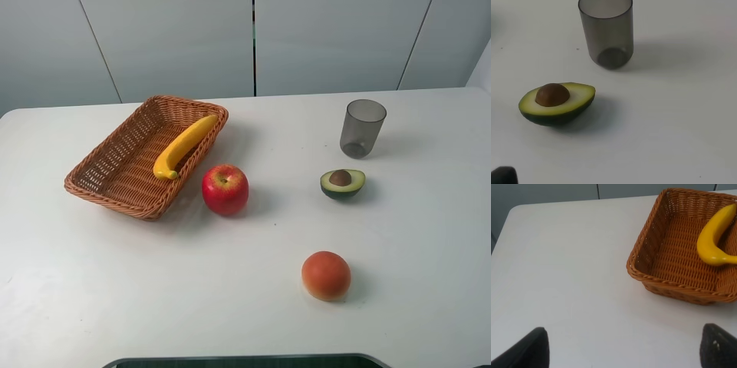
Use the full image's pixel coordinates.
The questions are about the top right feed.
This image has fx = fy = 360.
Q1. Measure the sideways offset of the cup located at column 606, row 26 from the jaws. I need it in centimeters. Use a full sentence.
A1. Seen from the wrist camera, the cup located at column 606, row 26 is offset from the fingertips by 5.4 cm to the left.

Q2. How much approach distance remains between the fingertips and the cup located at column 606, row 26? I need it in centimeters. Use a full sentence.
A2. The axial distance from the jaws to the cup located at column 606, row 26 is 33.8 cm.

